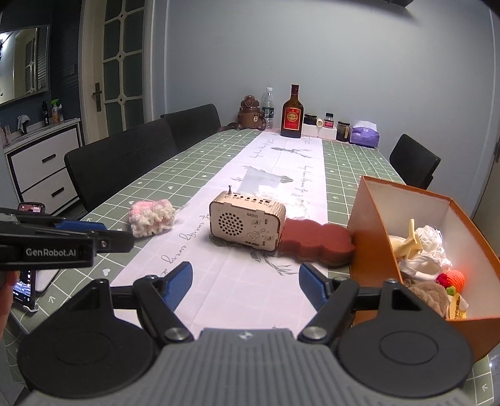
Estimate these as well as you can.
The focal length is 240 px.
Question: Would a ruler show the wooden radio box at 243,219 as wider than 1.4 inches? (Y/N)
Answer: Y

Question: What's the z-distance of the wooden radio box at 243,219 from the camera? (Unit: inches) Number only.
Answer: 13.9

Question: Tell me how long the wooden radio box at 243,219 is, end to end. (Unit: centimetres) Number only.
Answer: 11.8

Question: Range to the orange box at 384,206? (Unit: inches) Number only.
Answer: 15.1

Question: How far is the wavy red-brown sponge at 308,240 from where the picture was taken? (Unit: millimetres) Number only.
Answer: 348

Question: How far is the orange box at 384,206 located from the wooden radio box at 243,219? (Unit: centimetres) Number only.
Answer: 26.5

